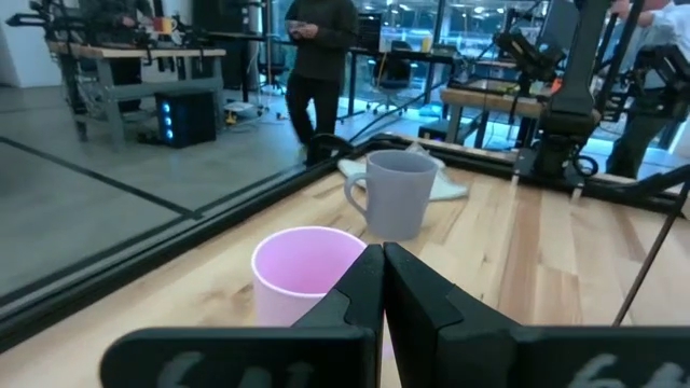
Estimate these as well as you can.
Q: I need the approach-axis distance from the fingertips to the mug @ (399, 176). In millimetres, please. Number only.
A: 292
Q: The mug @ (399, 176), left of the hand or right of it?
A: right
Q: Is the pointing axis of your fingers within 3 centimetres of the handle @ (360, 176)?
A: no
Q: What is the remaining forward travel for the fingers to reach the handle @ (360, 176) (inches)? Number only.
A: 12.5
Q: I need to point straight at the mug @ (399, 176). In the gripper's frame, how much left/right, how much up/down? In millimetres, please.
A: 47 right, then 59 down
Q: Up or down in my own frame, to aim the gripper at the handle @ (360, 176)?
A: down
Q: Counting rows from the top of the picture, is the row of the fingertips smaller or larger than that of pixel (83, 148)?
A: larger
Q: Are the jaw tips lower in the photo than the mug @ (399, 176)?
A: yes
